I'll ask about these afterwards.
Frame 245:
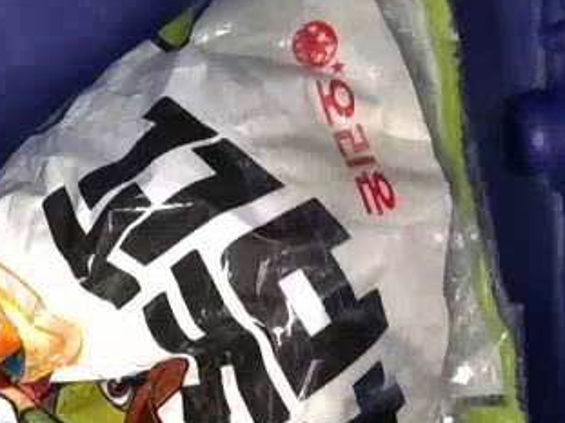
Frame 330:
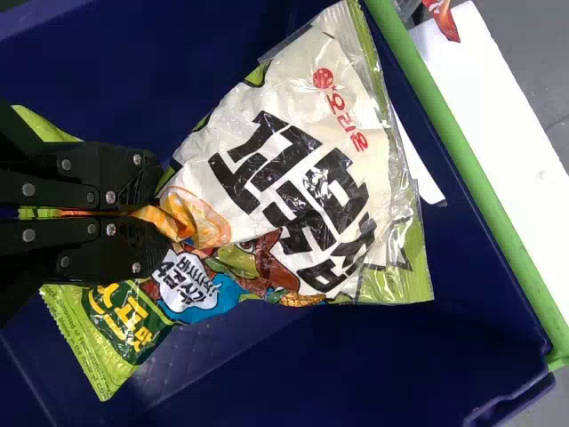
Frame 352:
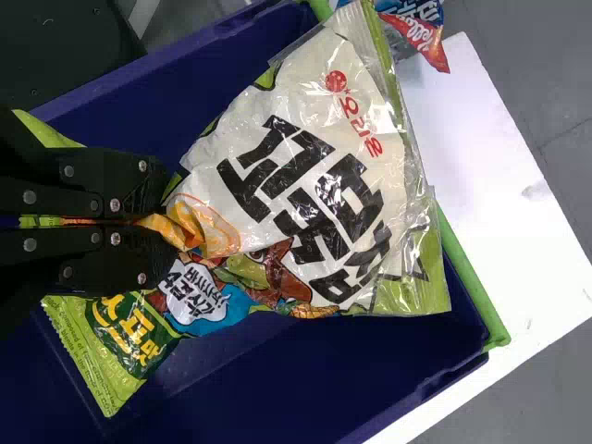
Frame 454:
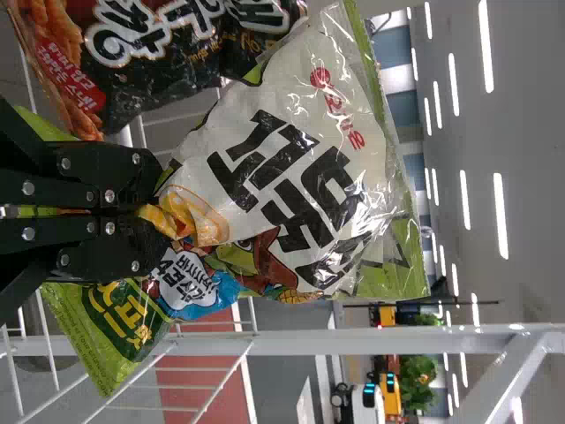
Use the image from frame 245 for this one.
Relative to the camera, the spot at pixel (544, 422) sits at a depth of 213 mm.
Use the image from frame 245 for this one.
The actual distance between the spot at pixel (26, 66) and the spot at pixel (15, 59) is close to 3 mm.
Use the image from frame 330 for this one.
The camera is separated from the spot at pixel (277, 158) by 145 mm.
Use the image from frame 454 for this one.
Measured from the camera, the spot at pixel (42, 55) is 217 mm away.
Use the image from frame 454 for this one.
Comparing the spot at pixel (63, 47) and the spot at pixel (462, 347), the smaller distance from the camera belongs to the spot at pixel (63, 47).
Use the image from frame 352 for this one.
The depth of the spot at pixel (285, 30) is 225 mm.
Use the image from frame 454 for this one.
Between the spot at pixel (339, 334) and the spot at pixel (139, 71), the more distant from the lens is the spot at pixel (339, 334).
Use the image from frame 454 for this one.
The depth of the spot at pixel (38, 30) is 208 mm.
